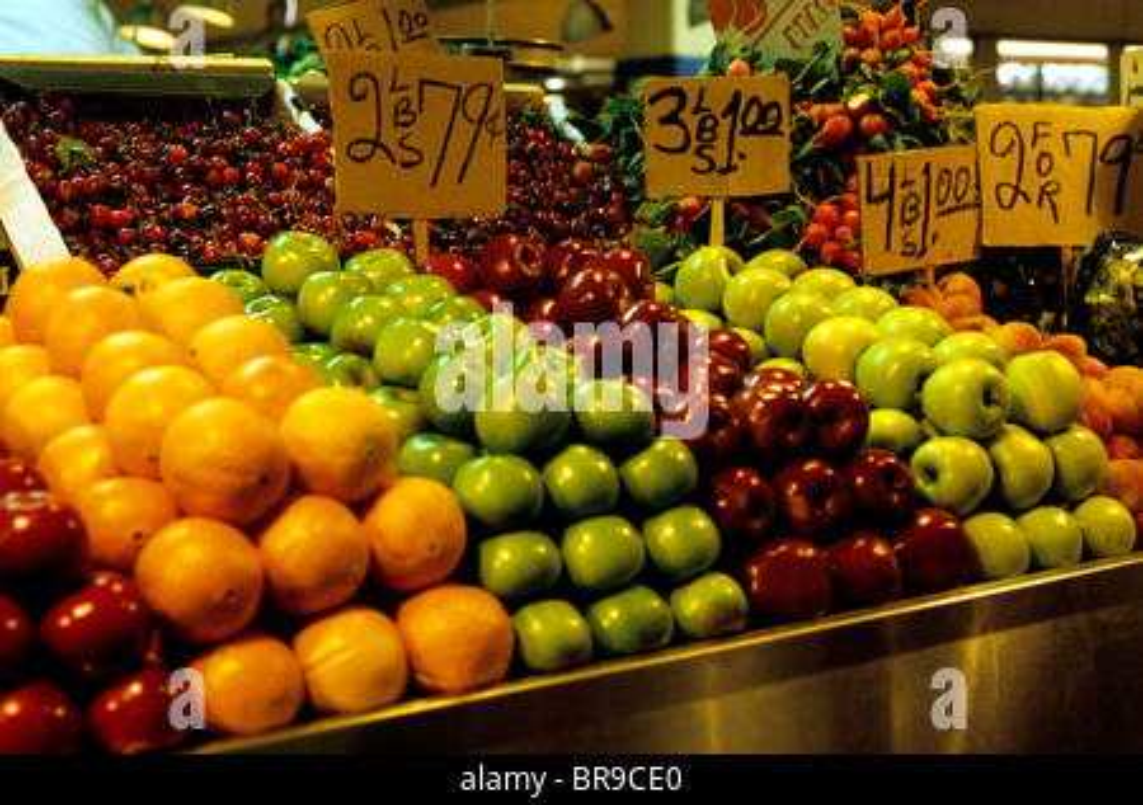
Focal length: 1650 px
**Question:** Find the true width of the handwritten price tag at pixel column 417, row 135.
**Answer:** The real width of the handwritten price tag at pixel column 417, row 135 is roughly 17.6cm.

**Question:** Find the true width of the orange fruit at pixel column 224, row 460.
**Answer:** The real width of the orange fruit at pixel column 224, row 460 is roughly 8.4cm.

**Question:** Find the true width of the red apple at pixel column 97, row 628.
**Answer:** The real width of the red apple at pixel column 97, row 628 is roughly 6.7cm.

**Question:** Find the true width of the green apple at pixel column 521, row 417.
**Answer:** The real width of the green apple at pixel column 521, row 417 is roughly 7.4cm.

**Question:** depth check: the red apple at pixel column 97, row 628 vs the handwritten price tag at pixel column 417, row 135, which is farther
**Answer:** Of the red apple at pixel column 97, row 628 and the handwritten price tag at pixel column 417, row 135, the one with the larger depth is the handwritten price tag.

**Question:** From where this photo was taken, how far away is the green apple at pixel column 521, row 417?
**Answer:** Measured from the camera, the green apple at pixel column 521, row 417 is 124.7cm away.

